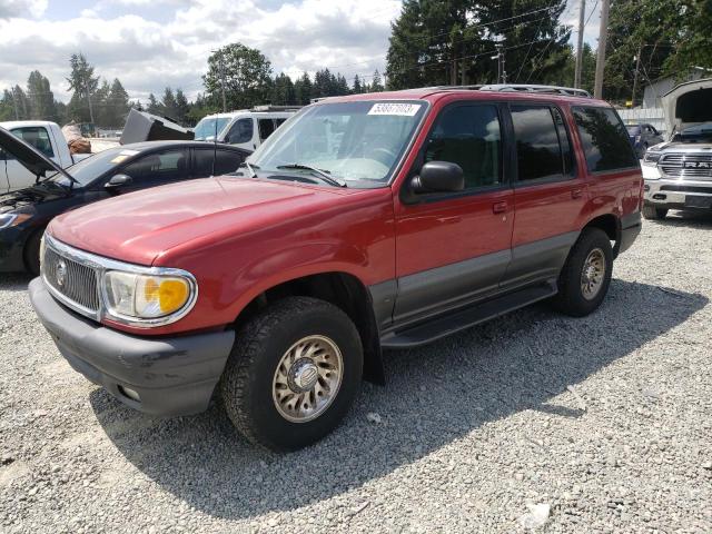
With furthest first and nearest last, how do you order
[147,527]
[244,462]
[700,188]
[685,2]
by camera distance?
[685,2], [700,188], [244,462], [147,527]

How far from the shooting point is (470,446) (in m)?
3.06

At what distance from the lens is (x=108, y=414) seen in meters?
3.42

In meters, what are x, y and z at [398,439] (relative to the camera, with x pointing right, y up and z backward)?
(0.24, -0.97, -3.13)

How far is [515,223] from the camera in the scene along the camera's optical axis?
4.04 meters

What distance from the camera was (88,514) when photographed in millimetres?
2572

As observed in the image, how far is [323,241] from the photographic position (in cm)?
292

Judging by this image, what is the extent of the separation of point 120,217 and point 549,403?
2.78m

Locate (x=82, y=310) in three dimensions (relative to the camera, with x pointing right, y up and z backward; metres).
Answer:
(-1.37, -0.22, -2.78)

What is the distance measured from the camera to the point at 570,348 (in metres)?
4.34

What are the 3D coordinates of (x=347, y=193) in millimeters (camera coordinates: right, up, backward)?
(-47, 420, -3158)

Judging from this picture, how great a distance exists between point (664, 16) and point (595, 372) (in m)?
18.4

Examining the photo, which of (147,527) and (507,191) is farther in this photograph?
(507,191)

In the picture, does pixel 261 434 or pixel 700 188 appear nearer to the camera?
pixel 261 434

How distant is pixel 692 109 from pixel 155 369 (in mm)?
12075

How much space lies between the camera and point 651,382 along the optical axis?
377cm

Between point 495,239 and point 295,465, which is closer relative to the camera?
point 295,465

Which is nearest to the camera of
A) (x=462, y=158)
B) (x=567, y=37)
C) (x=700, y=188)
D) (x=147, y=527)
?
(x=147, y=527)

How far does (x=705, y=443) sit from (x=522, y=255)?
169 cm

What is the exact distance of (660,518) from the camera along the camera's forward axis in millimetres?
2508

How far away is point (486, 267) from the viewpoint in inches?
154

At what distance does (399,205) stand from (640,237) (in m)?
6.59

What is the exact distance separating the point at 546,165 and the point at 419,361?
182 cm
